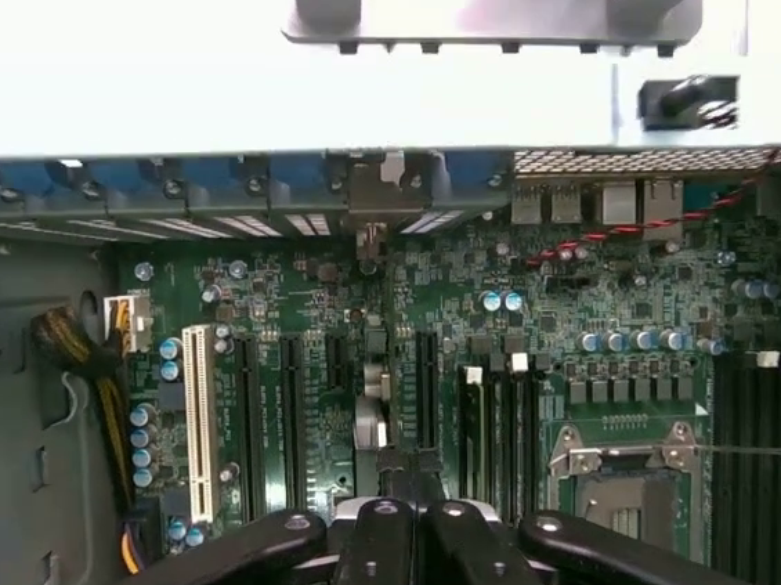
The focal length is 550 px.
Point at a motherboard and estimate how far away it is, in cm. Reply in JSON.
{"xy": [528, 354], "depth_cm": 24.5}
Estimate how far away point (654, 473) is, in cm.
25.9
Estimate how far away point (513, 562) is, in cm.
8.8
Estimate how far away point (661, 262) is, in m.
0.26
